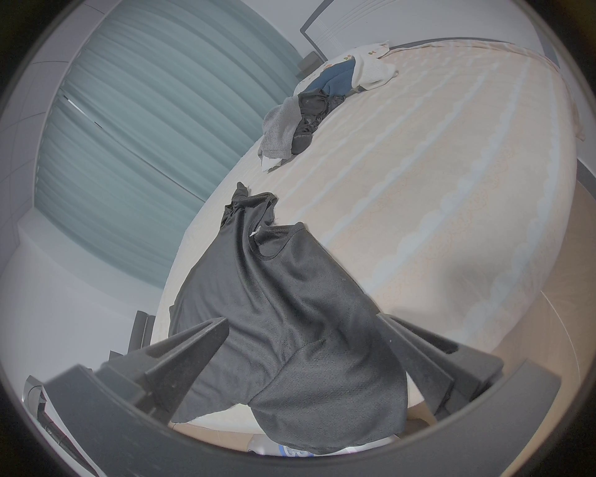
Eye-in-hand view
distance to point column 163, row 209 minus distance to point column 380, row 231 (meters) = 1.25
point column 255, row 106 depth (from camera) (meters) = 1.16
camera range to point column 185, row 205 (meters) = 1.47
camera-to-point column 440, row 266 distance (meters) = 0.10
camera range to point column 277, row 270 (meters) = 0.20
